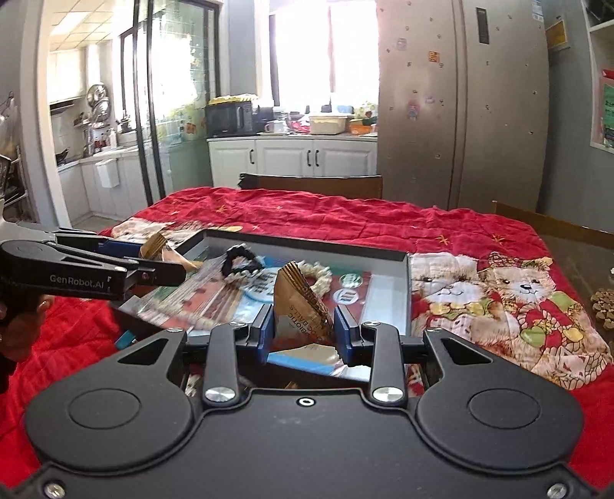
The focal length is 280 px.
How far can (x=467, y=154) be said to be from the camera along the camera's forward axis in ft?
3.897

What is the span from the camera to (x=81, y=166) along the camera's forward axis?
2745mm

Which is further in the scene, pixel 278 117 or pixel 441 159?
pixel 278 117

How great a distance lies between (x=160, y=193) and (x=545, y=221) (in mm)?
2175

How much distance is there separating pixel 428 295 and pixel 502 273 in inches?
5.54

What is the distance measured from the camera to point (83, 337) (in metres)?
0.266

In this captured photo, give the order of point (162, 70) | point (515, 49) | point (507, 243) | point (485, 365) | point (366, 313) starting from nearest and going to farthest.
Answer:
point (485, 365)
point (366, 313)
point (507, 243)
point (515, 49)
point (162, 70)

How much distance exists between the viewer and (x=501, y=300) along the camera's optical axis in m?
0.311

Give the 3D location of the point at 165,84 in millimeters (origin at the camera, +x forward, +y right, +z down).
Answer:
(1742, -1052, -1189)

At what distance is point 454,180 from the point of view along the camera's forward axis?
1.264 m

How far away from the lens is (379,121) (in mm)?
1295

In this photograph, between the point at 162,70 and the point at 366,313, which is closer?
the point at 366,313

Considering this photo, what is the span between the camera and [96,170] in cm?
259.5

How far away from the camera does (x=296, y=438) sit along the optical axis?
0.044 meters

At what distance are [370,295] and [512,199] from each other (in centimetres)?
131.1

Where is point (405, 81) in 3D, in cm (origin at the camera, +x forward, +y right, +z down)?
(115.8, 47.8, -76.5)

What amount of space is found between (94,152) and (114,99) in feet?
2.518

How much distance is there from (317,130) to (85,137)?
3.311 m

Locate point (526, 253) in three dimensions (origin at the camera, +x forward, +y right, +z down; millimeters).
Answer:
(398, 395, 22)

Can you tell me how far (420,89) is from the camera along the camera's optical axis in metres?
1.148

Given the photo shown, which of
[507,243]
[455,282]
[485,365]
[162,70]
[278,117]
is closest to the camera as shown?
[485,365]

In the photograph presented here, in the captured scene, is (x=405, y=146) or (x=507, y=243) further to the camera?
(x=405, y=146)
